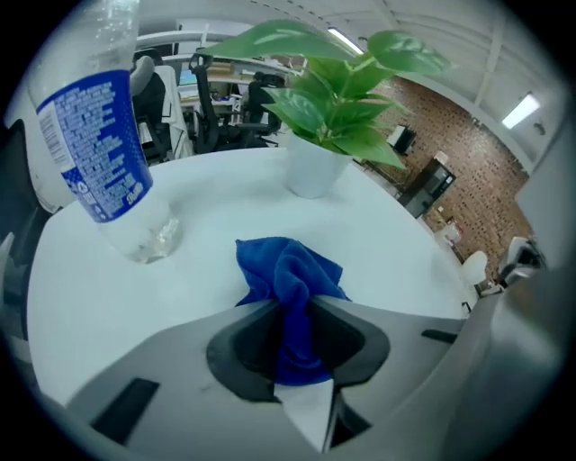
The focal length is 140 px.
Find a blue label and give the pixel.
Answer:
(95, 144)

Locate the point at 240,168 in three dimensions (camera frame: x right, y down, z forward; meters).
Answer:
(-0.089, -0.106, 0.221)

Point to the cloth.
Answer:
[291,270]

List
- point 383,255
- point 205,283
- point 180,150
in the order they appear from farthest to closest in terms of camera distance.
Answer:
1. point 180,150
2. point 383,255
3. point 205,283

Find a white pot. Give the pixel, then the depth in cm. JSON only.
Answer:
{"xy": [313, 170], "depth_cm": 16.8}

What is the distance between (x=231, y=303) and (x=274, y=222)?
101 millimetres

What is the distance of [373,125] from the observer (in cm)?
12.7

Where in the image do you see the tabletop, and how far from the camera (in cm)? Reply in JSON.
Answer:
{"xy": [405, 260], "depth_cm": 18.9}

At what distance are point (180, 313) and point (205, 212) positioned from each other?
0.111 m

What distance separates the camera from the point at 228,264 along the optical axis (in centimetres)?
12.0

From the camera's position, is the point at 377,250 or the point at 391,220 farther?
the point at 391,220

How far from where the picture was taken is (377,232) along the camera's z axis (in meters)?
0.211

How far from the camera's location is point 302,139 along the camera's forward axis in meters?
0.145

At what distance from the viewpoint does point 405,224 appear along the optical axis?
0.264 metres

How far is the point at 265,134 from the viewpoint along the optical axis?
1.757 metres

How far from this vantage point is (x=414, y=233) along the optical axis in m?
0.255

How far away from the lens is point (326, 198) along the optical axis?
229 mm

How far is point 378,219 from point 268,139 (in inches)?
96.16

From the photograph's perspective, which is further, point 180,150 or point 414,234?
point 180,150

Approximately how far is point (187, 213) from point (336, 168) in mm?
195

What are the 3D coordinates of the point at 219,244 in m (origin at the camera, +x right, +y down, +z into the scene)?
(-0.074, 0.016, 0.129)
